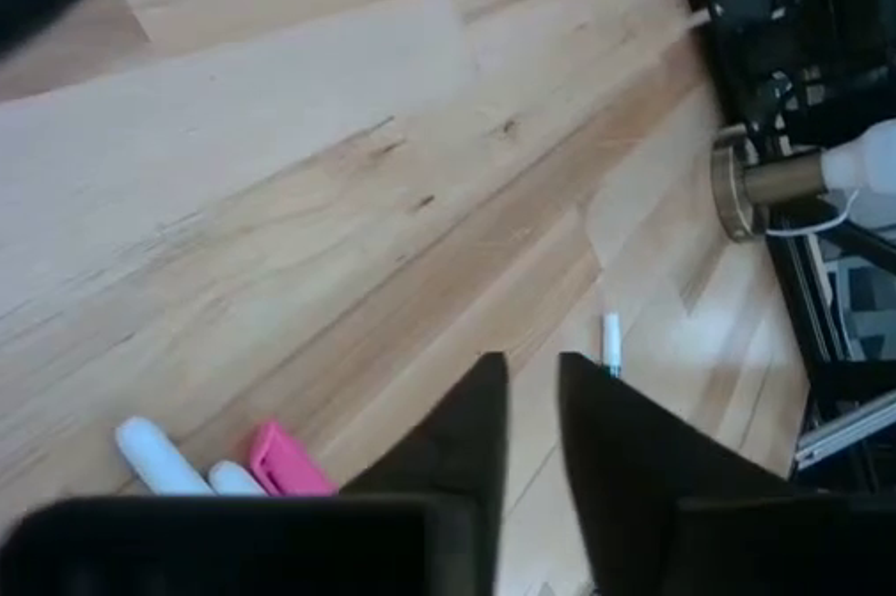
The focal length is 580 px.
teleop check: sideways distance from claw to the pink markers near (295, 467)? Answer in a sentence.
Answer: To line the gripper up with the pink markers near (295, 467), it needs to move 2.7 inches to the left.
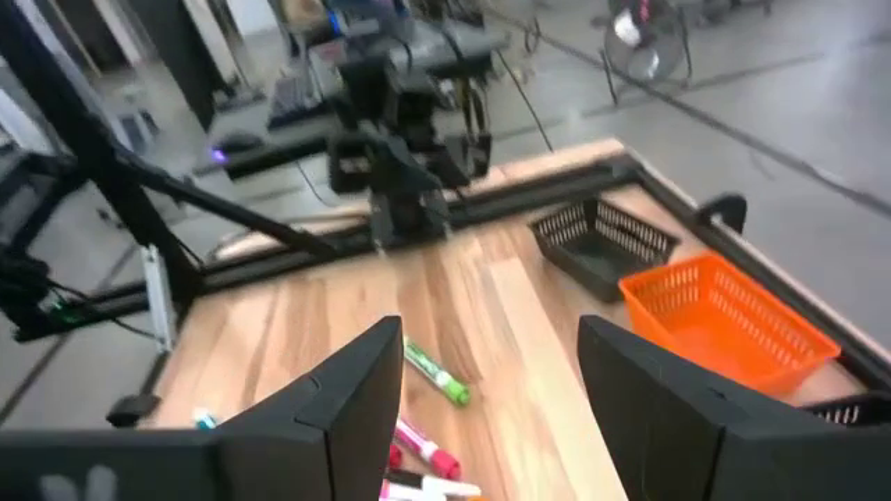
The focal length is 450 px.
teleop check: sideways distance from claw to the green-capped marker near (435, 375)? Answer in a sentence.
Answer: To line the gripper up with the green-capped marker near (435, 375), it needs to move 0.9 inches to the left.
